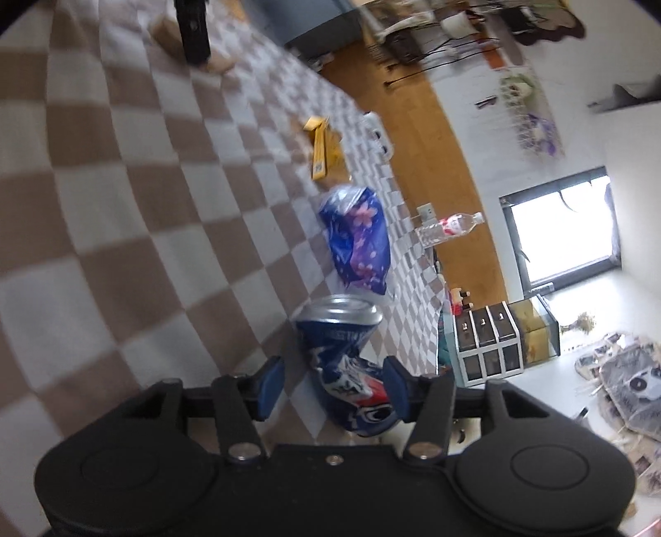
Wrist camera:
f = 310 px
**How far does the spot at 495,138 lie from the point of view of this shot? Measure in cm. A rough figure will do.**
Looks like 134 centimeters.

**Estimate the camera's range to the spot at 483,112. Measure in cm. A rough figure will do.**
About 130 centimeters from the camera.

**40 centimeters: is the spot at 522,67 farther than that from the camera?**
Yes.

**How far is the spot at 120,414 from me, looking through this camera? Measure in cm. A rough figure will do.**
The depth is 6 centimeters.

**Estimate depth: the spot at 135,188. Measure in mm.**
About 119 millimeters from the camera.

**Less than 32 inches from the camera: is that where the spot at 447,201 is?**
No.

